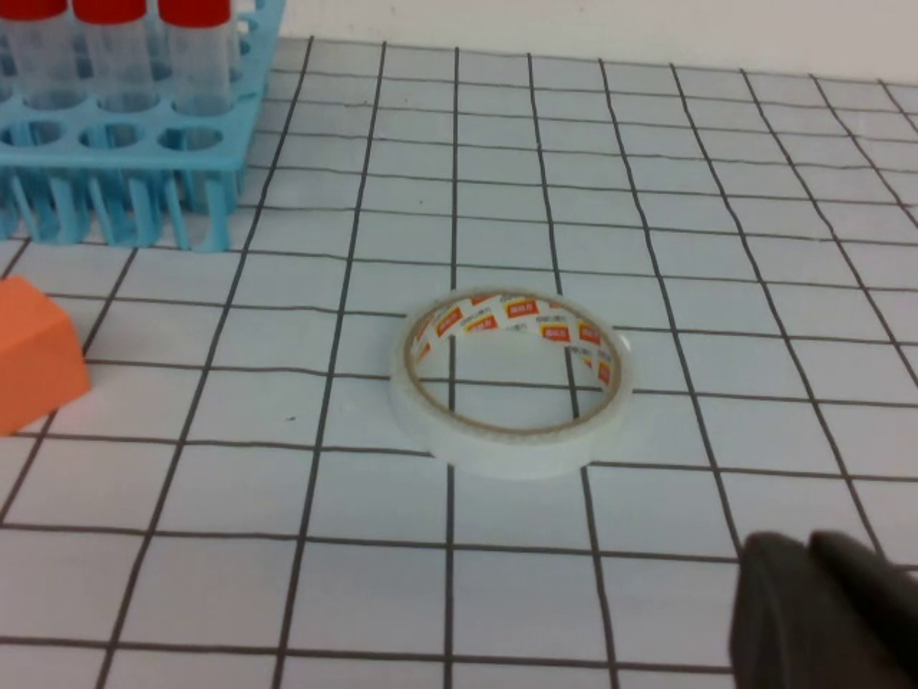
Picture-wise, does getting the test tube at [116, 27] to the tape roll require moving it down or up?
down
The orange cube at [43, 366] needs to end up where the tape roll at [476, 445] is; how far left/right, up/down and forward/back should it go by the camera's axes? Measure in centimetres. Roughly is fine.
right 15 cm, then down 3 cm, then back 0 cm
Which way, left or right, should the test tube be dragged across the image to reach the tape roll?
right
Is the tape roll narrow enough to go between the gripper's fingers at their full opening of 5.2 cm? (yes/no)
no
